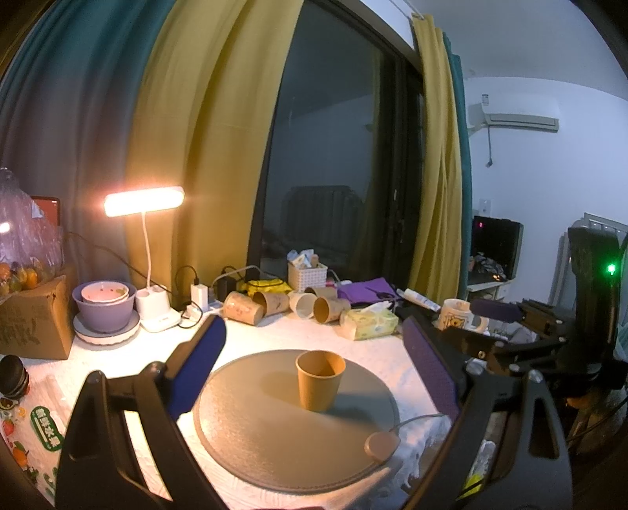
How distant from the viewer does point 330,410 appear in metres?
0.31

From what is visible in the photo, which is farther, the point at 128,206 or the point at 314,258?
the point at 314,258

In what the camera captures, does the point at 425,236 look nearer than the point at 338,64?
No

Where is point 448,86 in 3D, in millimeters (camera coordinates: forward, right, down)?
(1053, 852, -1059)

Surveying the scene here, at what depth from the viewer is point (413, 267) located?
120.7 centimetres

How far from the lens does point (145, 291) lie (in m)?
0.47

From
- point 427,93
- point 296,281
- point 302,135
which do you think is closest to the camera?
point 296,281

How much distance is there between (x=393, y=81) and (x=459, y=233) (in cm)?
100.3

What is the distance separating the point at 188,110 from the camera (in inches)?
17.09

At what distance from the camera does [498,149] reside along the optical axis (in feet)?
5.16

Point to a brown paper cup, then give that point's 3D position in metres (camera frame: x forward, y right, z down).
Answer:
(320, 380), at (0.282, 0.010, 0.163)

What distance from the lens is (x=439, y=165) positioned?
1.09 metres

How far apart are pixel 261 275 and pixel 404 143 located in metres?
1.06

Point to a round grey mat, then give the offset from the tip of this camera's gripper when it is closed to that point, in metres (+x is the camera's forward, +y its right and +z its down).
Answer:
(251, 435), offset (0.112, -0.080, 0.202)

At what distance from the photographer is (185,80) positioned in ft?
1.27

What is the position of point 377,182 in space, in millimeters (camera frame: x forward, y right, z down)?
(1282, 366, -409)

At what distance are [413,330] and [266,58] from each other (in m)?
0.71

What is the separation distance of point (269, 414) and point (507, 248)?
1920 millimetres

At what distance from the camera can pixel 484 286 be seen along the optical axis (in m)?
1.19
